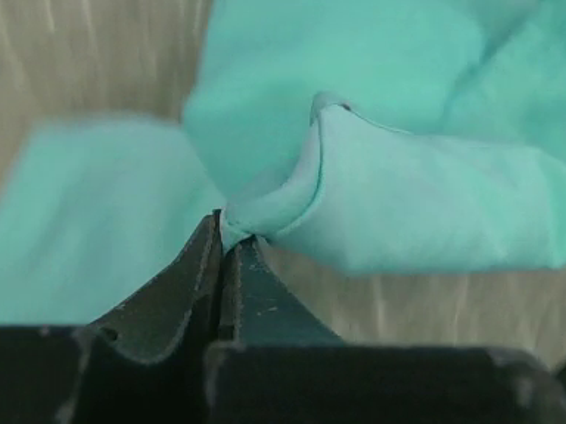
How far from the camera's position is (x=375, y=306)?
442mm

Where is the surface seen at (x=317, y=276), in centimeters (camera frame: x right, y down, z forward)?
(2.5, 4.6, 42.9)

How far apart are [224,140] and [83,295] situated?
0.425 ft

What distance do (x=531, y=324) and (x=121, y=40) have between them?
39.9 centimetres

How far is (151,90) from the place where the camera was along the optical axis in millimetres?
414

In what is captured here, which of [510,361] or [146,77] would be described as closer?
[510,361]

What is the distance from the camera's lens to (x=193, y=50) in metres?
0.43

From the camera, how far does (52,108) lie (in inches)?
15.12

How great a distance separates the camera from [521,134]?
1.216 feet

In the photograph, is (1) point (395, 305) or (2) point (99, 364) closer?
(2) point (99, 364)

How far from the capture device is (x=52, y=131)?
37.9cm

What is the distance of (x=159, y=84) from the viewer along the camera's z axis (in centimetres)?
41.7

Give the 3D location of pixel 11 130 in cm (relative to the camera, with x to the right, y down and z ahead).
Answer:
(-18.1, -5.4, 37.1)

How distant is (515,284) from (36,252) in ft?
1.23

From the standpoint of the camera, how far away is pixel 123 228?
361 mm

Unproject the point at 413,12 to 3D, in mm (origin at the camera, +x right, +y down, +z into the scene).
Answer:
(97, -149, 424)

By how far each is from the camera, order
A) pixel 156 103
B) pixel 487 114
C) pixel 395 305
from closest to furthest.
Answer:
pixel 487 114
pixel 156 103
pixel 395 305

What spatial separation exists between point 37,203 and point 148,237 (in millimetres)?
75

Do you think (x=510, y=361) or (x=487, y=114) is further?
(x=487, y=114)

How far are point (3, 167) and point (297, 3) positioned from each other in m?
0.23

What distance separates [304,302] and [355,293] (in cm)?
4.3

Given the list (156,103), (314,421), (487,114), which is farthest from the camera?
(156,103)

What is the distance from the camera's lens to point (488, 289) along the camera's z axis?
0.48 meters
